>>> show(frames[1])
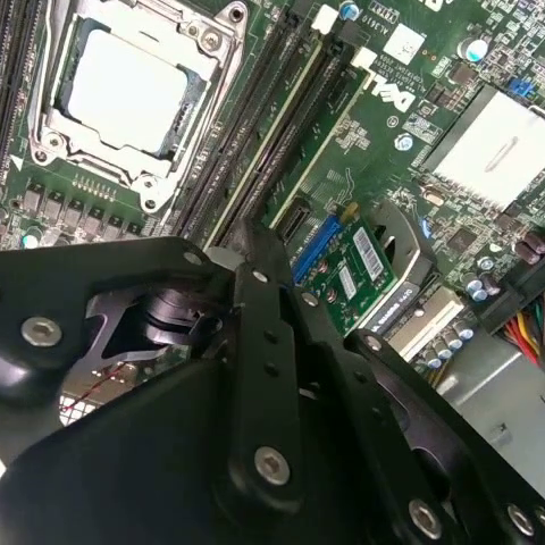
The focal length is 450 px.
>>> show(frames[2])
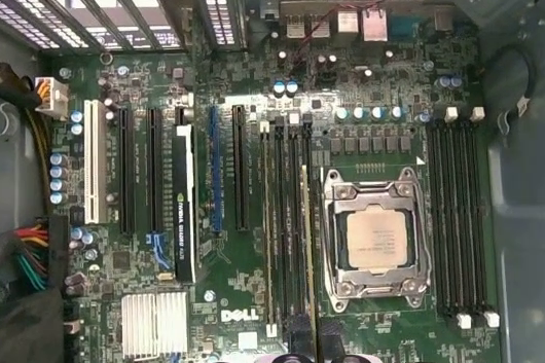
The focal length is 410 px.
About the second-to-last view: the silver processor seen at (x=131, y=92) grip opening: 0.04 meters
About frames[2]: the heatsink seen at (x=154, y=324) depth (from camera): 0.28 meters
